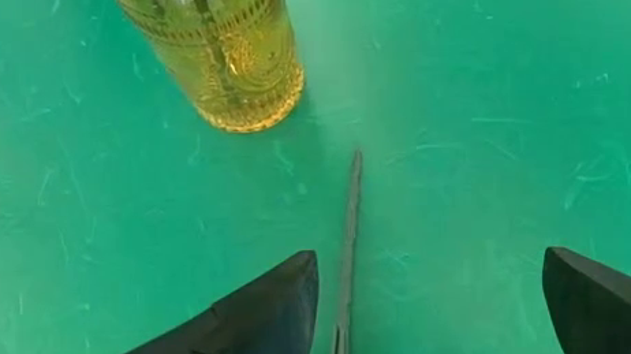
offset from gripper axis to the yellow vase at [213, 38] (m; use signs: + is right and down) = (-0.08, -0.05)
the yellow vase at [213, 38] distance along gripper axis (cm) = 9
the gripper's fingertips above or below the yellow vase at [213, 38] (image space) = below
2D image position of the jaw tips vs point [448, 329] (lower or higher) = higher
